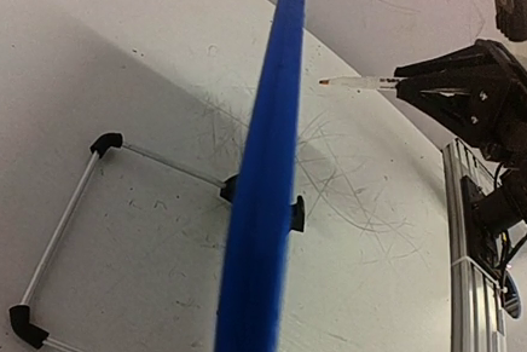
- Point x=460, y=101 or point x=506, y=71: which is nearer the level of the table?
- point x=460, y=101
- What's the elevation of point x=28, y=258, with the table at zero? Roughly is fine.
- 0 centimetres
